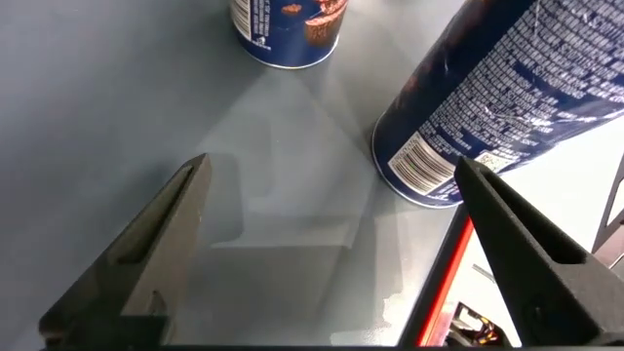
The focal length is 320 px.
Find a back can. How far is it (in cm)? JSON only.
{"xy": [288, 28], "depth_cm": 16.5}
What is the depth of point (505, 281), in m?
0.095
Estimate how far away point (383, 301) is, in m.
0.155
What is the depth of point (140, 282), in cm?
7.3
